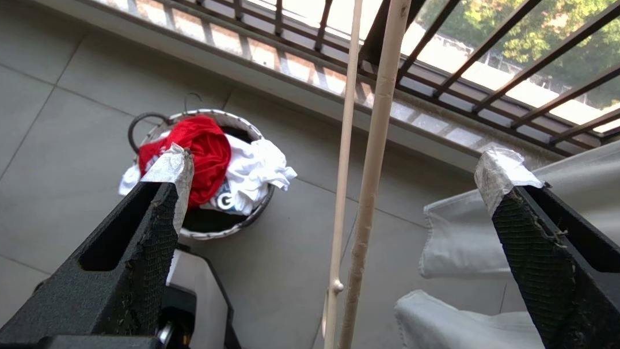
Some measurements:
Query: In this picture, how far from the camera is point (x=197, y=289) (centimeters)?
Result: ~102.2 cm
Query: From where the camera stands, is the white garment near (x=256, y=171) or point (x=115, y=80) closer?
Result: the white garment near (x=256, y=171)
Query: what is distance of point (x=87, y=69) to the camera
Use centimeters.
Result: ~133.6 cm
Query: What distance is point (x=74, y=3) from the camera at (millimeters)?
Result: ~1243 mm
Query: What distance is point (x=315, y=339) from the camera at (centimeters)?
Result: ~125.6 cm
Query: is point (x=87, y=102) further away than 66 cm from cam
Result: yes
